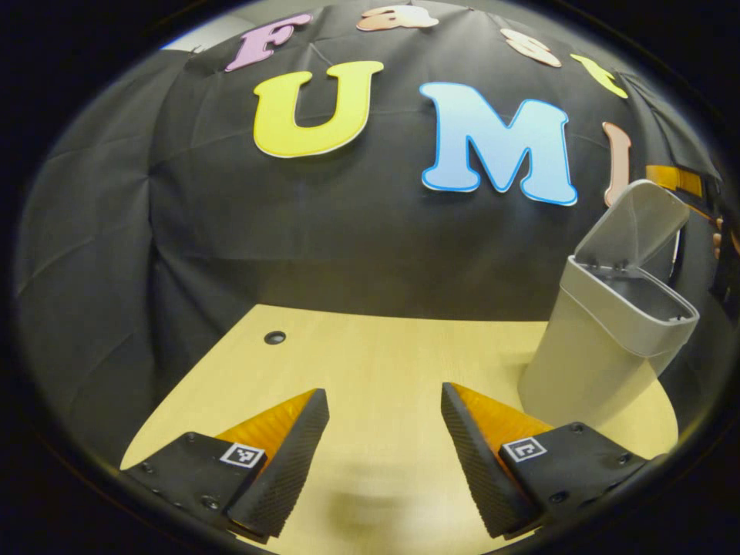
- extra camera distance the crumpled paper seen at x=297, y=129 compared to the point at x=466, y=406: not visible
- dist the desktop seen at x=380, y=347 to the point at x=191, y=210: 70.6 centimeters
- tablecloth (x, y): no tablecloth in view
